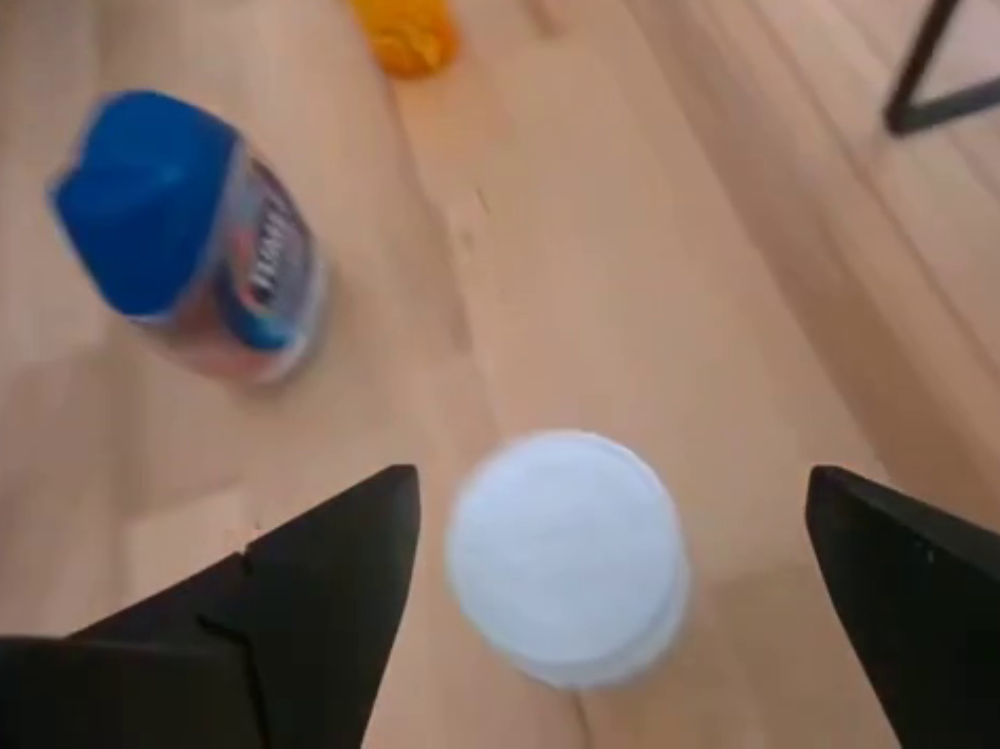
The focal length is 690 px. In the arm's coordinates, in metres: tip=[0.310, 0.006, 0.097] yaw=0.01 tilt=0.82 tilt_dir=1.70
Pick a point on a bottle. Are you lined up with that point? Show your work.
Bottle: at (174, 207)
Spot straight below the gripper: (638, 592)
Error right in the picture: about -0.118 m
Error up in the picture: about 0.089 m
Picture right, in the arm's axes = (cos(yaw), sin(yaw)) = (cos(0.01), sin(0.01)) = (1.000, 0.010)
Picture up, in the arm's axes = (-sin(yaw), cos(yaw)) = (-0.010, 1.000)
Move = error right * picture right + error up * picture up = -0.118 * (1.000, 0.010) + 0.089 * (-0.010, 1.000) = (-0.119, 0.088) m
Target = tip + move = (0.310, 0.006) + (-0.119, 0.088) = (0.191, 0.094) m
Distance to move = sqrt((-0.119)^2 + 0.088^2) = 0.148 m
Lined up (within 0.02 m)? 0.148 >= 0.02, so no
